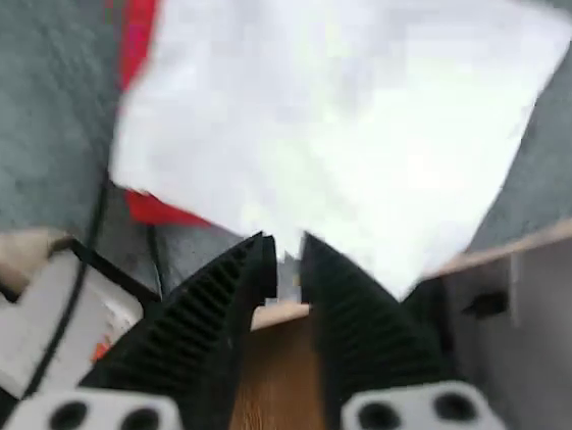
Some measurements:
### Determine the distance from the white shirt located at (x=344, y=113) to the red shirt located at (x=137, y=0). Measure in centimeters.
10.9 cm

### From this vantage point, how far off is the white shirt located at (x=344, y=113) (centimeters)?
23.2 cm

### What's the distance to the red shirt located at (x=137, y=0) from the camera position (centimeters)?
20.2 cm

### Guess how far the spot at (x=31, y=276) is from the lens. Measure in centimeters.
26.7 cm

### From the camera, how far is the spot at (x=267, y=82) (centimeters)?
22.5 cm

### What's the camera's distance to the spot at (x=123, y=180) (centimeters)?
23.1 cm

